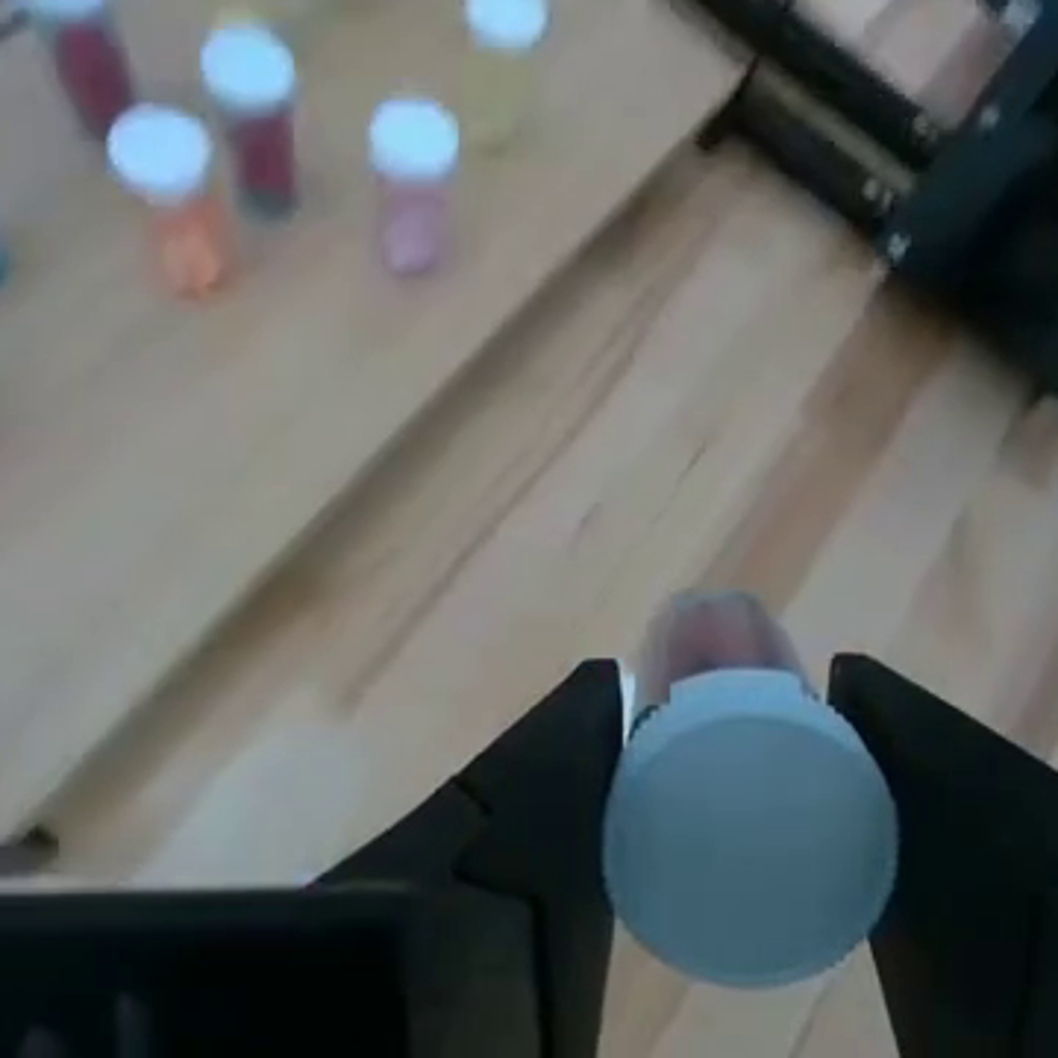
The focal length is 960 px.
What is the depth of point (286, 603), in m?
0.342
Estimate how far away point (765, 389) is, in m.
0.424
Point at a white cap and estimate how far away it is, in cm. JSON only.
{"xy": [750, 818], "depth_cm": 8.2}
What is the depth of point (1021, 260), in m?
0.426
